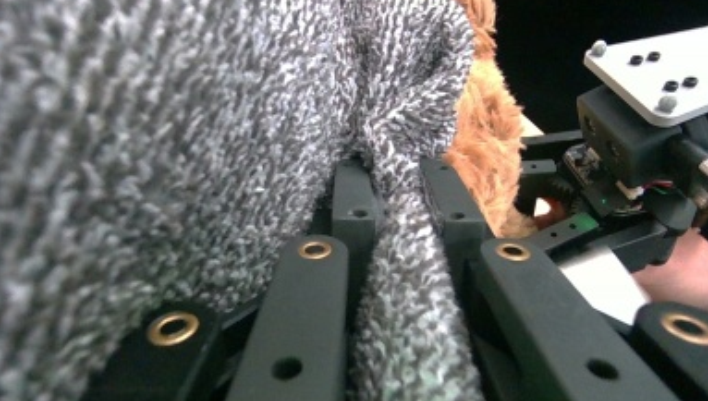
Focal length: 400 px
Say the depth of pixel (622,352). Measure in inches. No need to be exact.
Somewhere near 2 inches.
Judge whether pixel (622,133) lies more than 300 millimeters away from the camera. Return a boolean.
false
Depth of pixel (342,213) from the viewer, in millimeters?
Depth: 86 millimeters.
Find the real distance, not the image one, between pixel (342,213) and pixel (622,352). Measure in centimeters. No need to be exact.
roughly 5 centimeters
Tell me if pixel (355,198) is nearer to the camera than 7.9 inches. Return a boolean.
true
